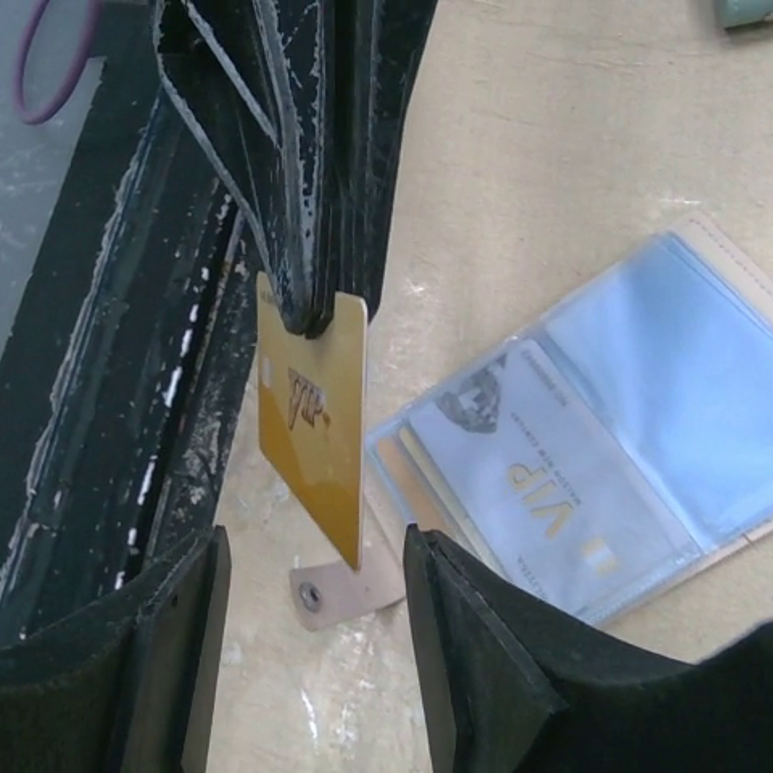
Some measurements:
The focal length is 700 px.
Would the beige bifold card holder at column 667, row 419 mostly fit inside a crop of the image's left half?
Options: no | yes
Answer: no
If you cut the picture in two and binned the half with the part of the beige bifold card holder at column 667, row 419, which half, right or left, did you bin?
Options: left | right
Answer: right
